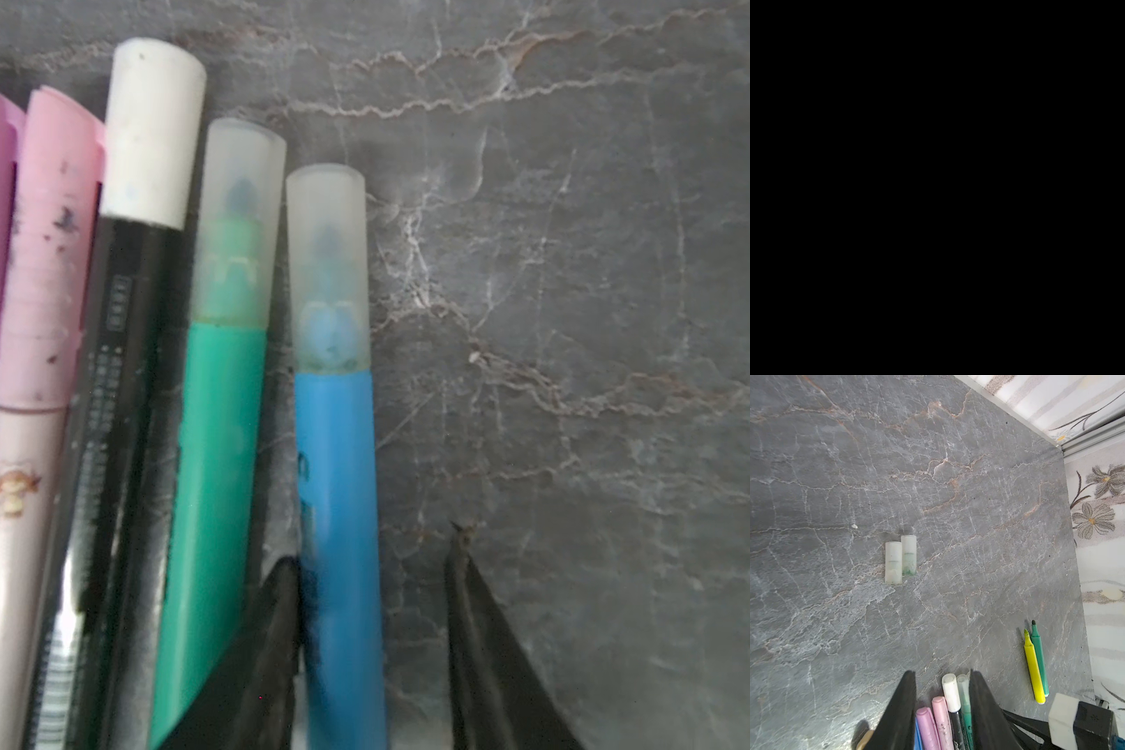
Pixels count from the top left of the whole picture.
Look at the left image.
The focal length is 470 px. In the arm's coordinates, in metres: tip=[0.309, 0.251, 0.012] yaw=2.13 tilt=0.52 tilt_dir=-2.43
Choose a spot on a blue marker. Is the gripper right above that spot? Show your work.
Blue marker: at (337, 493)
Going straight down, the gripper lands at: (364, 585)
Gap right in the image ≈ -0.004 m
Gap up in the image ≈ 0.020 m
Image right, in the arm's axes = (cos(yaw), sin(yaw)) = (cos(2.13), sin(2.13)) = (-0.531, 0.848)
Image up, in the arm's axes = (-sin(yaw), cos(yaw)) = (-0.848, -0.531)
Move = gap right × image right + gap up × image up = -0.004 × (-0.531, 0.848) + 0.020 × (-0.848, -0.531) = (-0.015, -0.014) m
Goal = tip + move = (0.309, 0.251) + (-0.015, -0.014) = (0.294, 0.237) m
Distance to move = √((-0.015)² + (-0.014)²) = 0.021 m
Lined up (within 0.02 m)? 0.021 ≥ 0.02, so no
